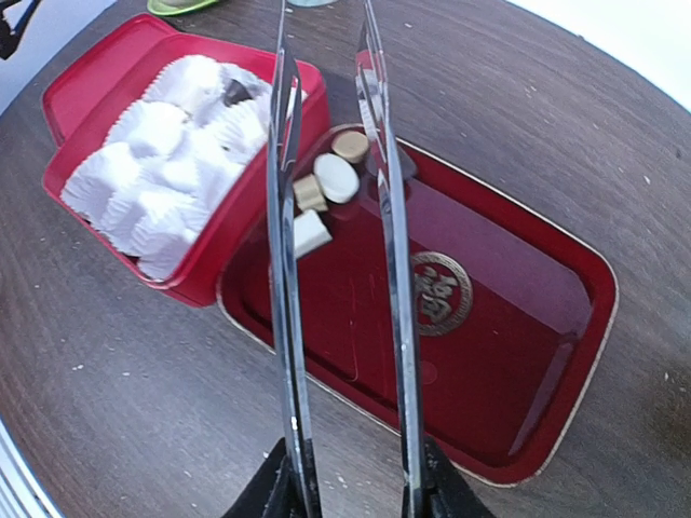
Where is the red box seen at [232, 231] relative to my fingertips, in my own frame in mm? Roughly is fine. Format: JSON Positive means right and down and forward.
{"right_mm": -76, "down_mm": -13, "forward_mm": 145}
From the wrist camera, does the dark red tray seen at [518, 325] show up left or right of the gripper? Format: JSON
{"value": "right"}
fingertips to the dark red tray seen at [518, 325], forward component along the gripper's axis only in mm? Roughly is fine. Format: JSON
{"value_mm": 122}
